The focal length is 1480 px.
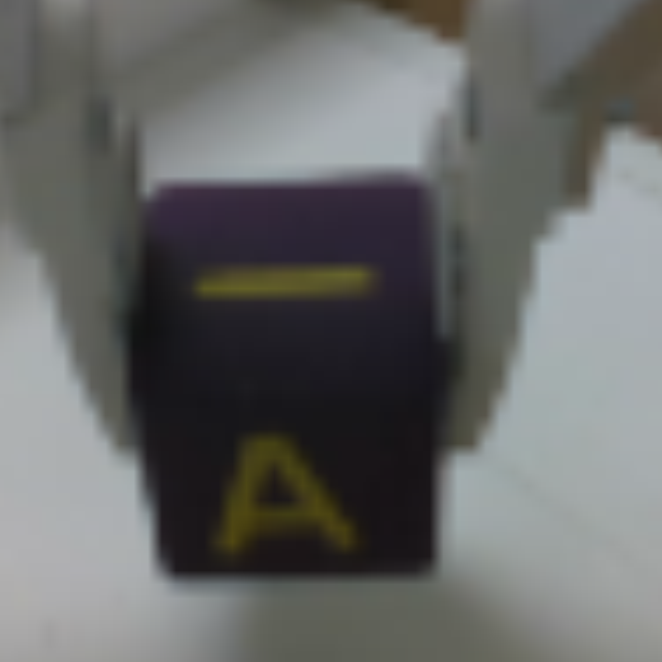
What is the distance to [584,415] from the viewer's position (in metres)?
0.245

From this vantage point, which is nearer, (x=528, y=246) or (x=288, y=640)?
(x=528, y=246)

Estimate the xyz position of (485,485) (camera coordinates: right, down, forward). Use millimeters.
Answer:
(25, 25, 235)

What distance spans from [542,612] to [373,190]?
2.78 inches

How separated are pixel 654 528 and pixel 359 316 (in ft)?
0.250

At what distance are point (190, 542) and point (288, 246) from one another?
0.043m

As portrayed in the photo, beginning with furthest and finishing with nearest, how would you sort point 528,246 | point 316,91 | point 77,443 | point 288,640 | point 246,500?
1. point 316,91
2. point 77,443
3. point 288,640
4. point 246,500
5. point 528,246

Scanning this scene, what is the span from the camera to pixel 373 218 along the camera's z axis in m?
0.187

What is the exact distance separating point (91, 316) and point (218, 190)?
0.094 feet

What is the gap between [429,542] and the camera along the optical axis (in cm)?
19.9

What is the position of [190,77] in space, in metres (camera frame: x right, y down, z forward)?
(-0.029, -0.053, 0.311)

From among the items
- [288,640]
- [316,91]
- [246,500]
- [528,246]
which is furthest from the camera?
[316,91]

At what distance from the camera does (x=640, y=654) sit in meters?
0.212

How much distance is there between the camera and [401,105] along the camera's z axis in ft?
0.999

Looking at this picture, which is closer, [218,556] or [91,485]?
[218,556]

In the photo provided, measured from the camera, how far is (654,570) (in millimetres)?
222

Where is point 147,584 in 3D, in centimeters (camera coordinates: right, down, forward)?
(-2.8, 3.8, 22.3)

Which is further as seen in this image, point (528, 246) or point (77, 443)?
point (77, 443)

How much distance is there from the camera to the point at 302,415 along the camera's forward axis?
0.176 m

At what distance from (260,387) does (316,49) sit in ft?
0.530

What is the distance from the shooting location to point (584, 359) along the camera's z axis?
0.253 metres

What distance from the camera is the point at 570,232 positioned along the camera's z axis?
0.908 ft

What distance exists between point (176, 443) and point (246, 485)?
11mm
